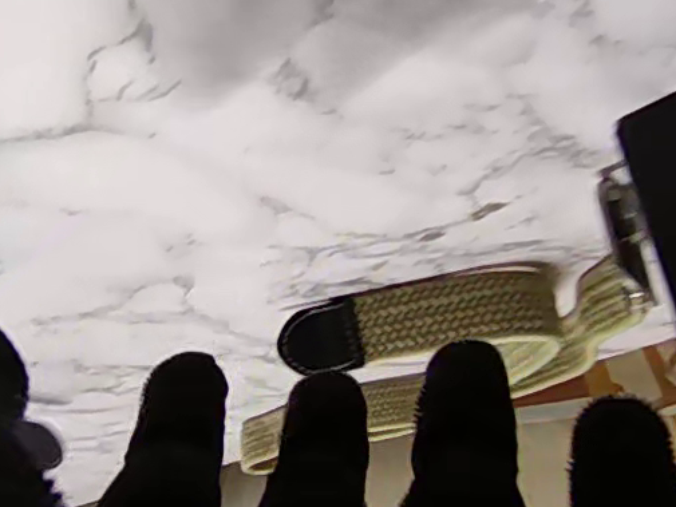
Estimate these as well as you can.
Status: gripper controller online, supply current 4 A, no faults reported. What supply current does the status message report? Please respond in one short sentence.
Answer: The reported supply current is 4 A.
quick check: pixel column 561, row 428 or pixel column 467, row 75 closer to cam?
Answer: Pixel column 467, row 75.
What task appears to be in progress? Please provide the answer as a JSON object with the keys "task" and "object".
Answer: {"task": "reaching for or handling an item on a surface", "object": "woven belt"}
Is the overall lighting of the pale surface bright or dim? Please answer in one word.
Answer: Bright
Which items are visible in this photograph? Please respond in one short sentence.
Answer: A woven belt with a black tip and a metal buckle, black gripper fingers, a dark object at the right edge and a white marble-patterned surface are visible.
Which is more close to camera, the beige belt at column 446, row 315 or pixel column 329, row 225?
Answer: Pixel column 329, row 225.
